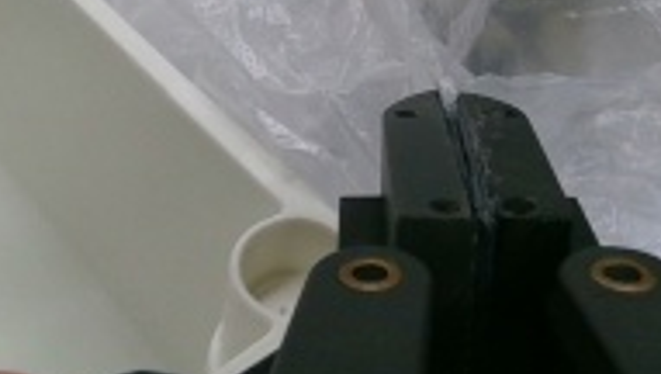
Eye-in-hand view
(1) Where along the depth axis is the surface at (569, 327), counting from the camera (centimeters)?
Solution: It's 7 centimeters away.
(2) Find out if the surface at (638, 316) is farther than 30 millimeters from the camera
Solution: yep
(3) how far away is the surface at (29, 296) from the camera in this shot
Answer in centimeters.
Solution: The camera is 18 centimeters from the surface at (29, 296).
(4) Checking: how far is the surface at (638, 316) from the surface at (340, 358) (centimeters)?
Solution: roughly 3 centimeters
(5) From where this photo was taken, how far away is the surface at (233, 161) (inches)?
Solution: It's about 4 inches away.
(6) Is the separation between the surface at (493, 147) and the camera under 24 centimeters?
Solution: yep
